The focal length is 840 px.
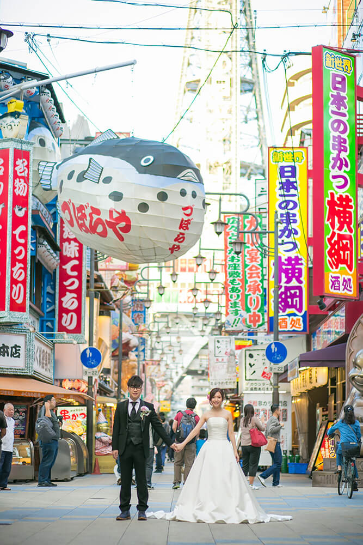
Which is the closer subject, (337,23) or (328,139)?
(328,139)

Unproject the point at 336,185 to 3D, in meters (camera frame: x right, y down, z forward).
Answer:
(3.62, -2.05, 19.80)

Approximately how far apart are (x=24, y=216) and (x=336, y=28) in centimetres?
2225

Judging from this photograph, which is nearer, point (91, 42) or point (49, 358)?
point (91, 42)

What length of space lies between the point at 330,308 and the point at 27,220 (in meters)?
9.67

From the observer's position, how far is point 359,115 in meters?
21.4

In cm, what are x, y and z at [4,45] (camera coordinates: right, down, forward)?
(-280, -359, 1338)

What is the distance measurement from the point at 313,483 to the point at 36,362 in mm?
7884

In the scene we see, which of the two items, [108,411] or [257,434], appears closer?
[257,434]

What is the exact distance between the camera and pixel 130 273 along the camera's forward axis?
54.0m

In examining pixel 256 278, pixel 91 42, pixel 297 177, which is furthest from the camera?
pixel 256 278

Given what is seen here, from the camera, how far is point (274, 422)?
19.2m

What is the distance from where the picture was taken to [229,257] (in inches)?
1409

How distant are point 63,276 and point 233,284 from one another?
10098 millimetres

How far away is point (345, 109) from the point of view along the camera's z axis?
789 inches

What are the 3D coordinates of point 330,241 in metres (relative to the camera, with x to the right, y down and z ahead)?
(3.48, -0.73, 19.69)

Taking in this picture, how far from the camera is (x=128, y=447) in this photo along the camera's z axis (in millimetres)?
10703

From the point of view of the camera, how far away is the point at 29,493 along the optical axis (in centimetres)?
1553

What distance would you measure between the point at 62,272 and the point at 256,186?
81.7ft

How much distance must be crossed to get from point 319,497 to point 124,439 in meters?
5.99

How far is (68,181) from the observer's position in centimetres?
1033

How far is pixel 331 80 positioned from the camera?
65.5ft

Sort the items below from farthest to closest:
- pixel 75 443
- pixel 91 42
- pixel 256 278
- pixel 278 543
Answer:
1. pixel 256 278
2. pixel 75 443
3. pixel 91 42
4. pixel 278 543
